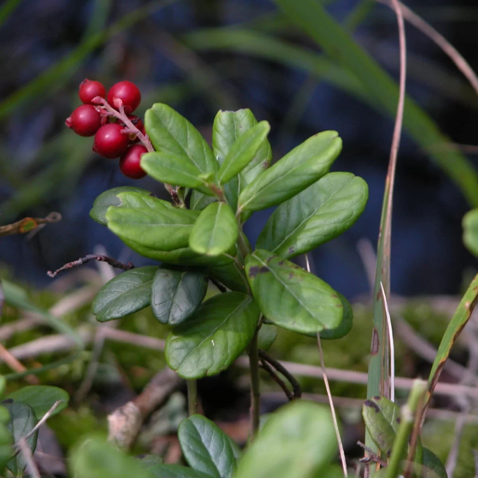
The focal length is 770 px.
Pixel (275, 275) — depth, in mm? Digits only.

151

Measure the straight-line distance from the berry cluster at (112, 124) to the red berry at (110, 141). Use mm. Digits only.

5

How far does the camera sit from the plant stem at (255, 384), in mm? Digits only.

172

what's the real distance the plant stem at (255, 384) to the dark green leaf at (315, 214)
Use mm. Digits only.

41

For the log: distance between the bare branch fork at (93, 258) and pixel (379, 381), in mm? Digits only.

69

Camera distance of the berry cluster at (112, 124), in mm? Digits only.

161

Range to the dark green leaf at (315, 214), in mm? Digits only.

161

